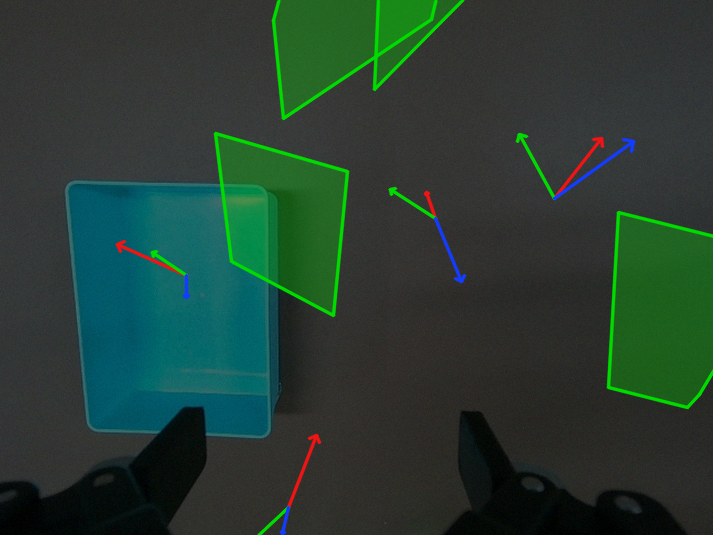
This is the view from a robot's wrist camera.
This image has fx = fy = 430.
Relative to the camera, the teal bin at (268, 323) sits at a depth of fifty-four centimetres.
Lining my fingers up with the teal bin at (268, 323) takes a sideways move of eleven centimetres left.
